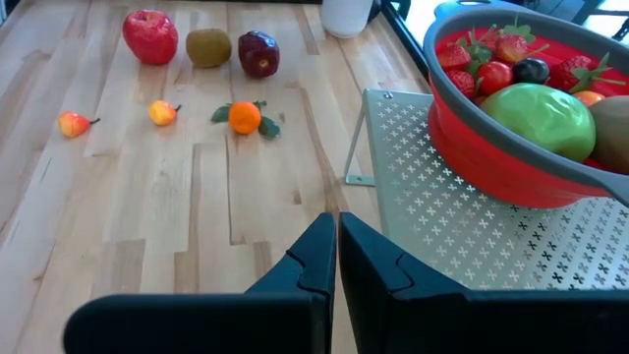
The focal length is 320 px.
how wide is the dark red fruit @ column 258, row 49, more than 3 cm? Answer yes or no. Yes.
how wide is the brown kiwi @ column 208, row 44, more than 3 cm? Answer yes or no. Yes.
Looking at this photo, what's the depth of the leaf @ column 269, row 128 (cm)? 45.2 cm.
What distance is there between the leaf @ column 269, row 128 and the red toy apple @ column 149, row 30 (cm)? 23.8 cm.
